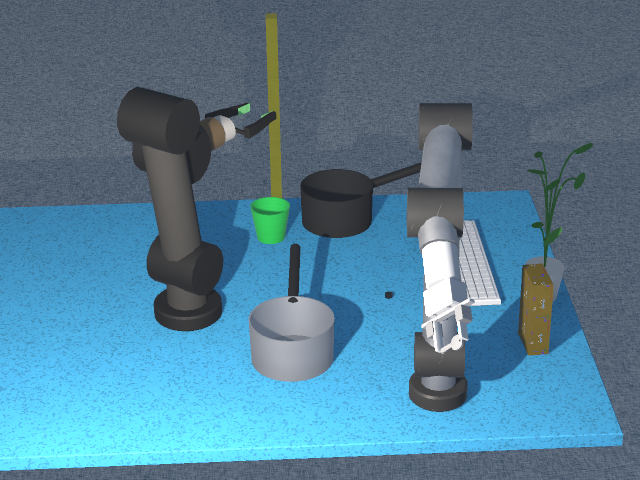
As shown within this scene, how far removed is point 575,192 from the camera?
5247 millimetres

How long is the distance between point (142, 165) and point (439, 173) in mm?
724

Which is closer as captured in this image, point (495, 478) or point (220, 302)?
point (220, 302)

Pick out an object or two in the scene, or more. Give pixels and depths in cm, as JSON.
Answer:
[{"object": "box", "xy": [535, 309], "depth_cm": 284.6}, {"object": "pot", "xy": [292, 326], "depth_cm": 295.8}]

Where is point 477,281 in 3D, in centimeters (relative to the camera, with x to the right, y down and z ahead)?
(34.1, 9.0, 312.2)

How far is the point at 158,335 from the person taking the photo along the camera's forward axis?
2.980 meters

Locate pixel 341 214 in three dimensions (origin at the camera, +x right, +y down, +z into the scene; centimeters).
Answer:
(4.9, -5.8, 330.3)

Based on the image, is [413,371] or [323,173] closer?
[413,371]

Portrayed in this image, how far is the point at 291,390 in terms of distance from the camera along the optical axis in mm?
2802

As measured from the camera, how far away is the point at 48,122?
5.840 m

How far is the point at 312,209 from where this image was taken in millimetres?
3320

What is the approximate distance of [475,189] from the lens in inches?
207.75

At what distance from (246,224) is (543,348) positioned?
83.9cm

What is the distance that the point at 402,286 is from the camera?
314.0 centimetres

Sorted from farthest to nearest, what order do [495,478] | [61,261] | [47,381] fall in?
[495,478] > [61,261] > [47,381]

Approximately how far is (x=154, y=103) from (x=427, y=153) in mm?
567

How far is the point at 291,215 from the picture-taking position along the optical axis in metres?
3.433

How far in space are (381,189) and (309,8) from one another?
1.947 m
